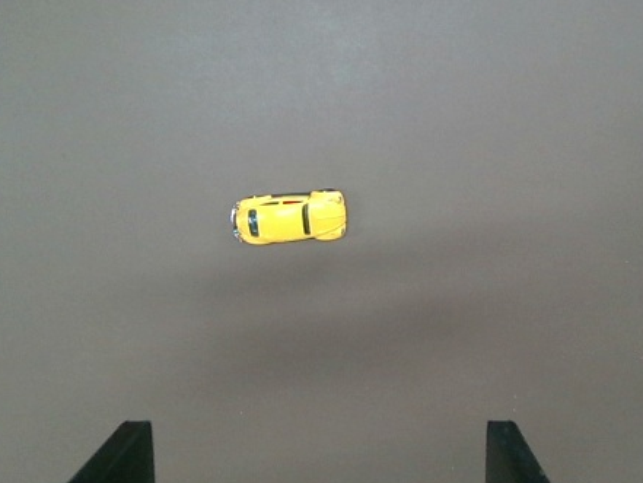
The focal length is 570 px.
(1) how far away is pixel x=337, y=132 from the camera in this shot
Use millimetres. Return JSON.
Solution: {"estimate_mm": 546}
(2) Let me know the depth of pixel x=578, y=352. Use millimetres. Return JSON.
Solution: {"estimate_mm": 585}
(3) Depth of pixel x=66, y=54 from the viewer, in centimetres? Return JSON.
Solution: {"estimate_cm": 53.7}
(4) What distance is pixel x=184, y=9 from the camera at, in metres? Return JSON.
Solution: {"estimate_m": 0.526}
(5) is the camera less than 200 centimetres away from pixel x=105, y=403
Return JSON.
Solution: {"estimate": true}
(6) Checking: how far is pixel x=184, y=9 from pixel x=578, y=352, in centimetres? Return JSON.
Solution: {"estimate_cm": 52.4}
